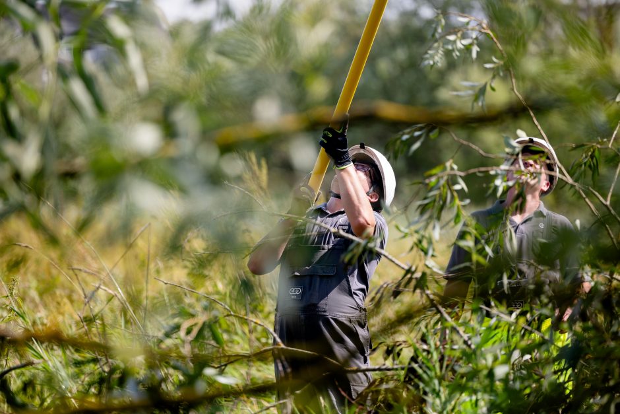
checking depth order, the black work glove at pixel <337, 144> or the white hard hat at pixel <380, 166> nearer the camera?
The black work glove
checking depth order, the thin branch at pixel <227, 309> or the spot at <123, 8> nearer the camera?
The spot at <123, 8>
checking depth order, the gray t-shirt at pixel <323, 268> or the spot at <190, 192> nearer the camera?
The spot at <190, 192>
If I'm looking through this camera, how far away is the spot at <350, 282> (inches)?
161.8 inches
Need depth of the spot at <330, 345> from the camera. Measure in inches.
157.7 inches
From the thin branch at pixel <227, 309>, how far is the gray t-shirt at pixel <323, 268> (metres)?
0.748 metres
